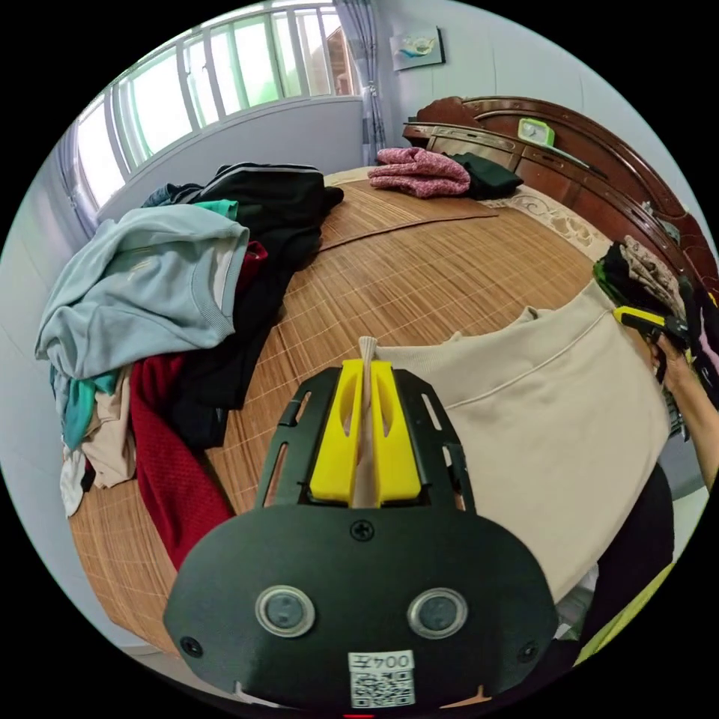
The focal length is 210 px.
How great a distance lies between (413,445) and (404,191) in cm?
88.3

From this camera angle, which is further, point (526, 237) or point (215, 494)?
point (526, 237)

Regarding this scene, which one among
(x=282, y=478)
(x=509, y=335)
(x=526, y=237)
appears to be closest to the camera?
(x=282, y=478)

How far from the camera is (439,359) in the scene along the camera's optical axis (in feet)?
0.806

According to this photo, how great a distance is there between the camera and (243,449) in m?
0.235

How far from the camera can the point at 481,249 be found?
407 mm

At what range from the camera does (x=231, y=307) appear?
10.33 inches

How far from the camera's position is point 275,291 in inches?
13.20

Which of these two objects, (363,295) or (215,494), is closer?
(215,494)

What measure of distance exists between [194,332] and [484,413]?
0.371m

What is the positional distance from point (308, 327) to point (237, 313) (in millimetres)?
114

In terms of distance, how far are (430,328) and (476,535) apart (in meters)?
0.290

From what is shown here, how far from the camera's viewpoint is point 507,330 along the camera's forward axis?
0.840ft

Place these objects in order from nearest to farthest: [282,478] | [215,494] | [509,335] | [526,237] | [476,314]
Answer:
[282,478] → [215,494] → [509,335] → [476,314] → [526,237]

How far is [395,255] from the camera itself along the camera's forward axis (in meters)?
0.405

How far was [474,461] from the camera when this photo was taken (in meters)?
0.180

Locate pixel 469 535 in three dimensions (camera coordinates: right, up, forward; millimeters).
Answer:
(30, -47, 43)

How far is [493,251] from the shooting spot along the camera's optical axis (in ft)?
1.330

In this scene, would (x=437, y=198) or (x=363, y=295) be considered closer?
(x=363, y=295)

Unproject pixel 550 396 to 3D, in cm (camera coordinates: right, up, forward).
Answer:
(23.6, -3.8, 19.9)

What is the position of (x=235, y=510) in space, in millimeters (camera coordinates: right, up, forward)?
(-154, -175, 192)

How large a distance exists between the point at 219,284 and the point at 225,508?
0.300 meters

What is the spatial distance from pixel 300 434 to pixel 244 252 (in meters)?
0.311
